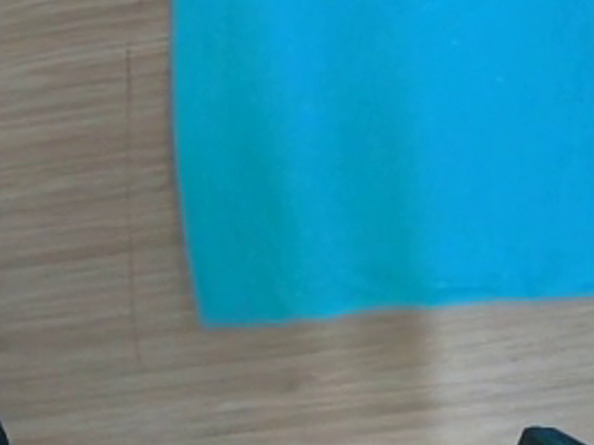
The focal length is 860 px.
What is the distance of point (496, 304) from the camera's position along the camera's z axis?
270 mm

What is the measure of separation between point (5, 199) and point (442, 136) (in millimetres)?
140

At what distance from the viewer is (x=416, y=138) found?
272 mm

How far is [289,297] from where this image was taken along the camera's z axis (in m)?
0.272

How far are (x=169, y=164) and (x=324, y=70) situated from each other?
0.056 meters

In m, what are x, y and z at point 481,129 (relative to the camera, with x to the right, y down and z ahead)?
(0.057, -0.028, 0.271)

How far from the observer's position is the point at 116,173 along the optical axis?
276 mm

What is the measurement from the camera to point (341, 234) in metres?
0.272

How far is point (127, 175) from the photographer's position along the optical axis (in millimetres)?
276

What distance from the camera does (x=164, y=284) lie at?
274 mm

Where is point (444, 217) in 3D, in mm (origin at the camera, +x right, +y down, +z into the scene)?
(46, -1, 271)

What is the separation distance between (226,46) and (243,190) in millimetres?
45

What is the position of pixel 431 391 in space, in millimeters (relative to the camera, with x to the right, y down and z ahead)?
(43, 54, 270)

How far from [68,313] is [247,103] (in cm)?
8.8

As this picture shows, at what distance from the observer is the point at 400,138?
27.2 centimetres

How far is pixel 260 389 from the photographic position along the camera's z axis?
0.892 ft

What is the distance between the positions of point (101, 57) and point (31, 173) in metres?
0.043

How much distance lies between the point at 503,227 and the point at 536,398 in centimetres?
5.5
